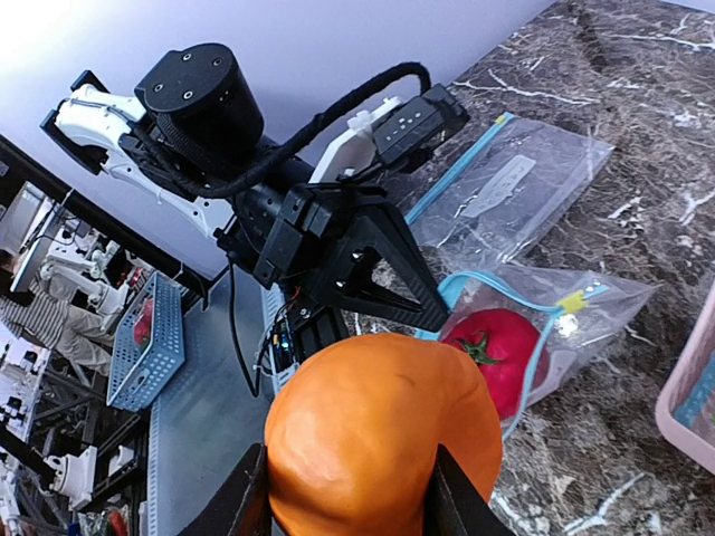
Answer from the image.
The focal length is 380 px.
How far away from the viewer does the point at (54, 122) sit?
Answer:
33.5cm
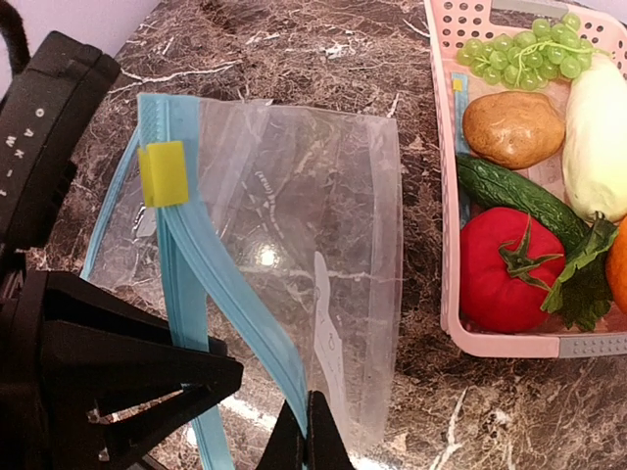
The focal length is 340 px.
How far away from the viewer does the point at (92, 391) sit?
Answer:
7.5cm
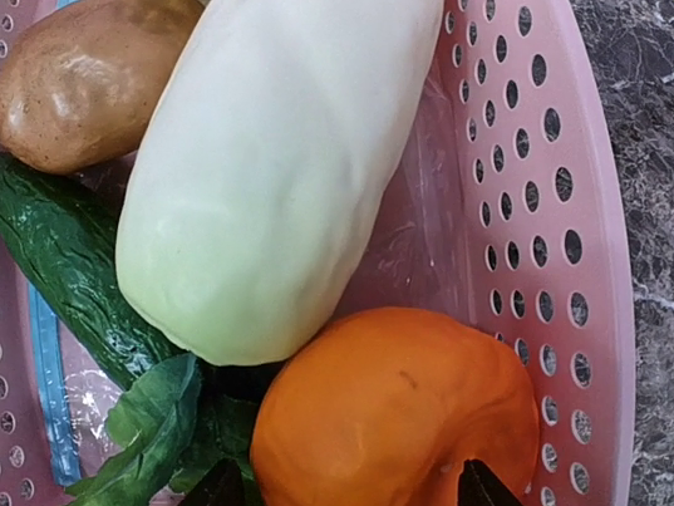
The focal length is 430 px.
How far away from the viewer does the point at (89, 505) sit?
Answer:
8.9cm
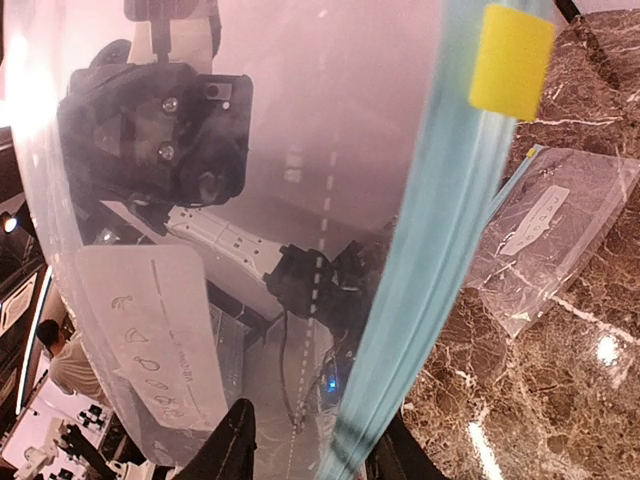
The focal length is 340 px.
How far away from the viewer does the point at (424, 445) sit?
Answer:
27.7cm
